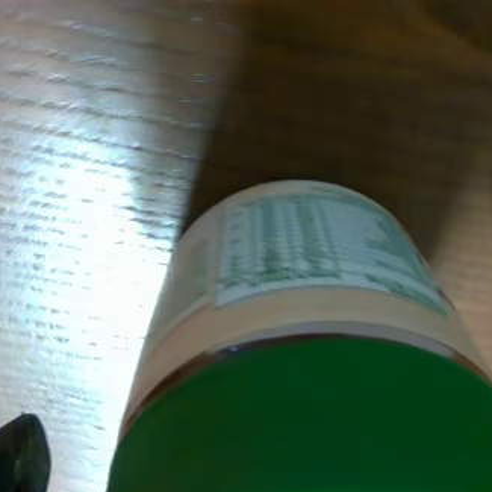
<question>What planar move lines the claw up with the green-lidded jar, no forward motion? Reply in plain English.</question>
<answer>Pointing the fingers straight at the green-lidded jar calls for a shift of 0.3 inches to the right and 1.2 inches up.</answer>
